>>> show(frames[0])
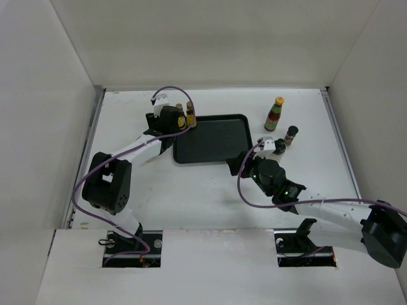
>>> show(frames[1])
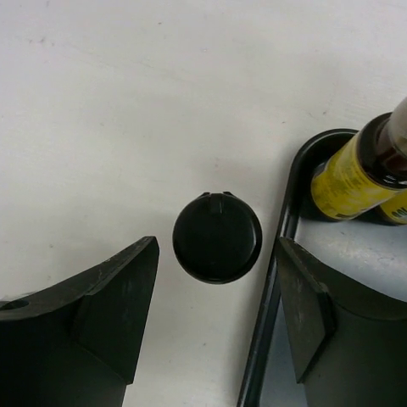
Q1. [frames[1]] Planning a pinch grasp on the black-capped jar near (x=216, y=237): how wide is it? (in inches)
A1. Around 1.6 inches.

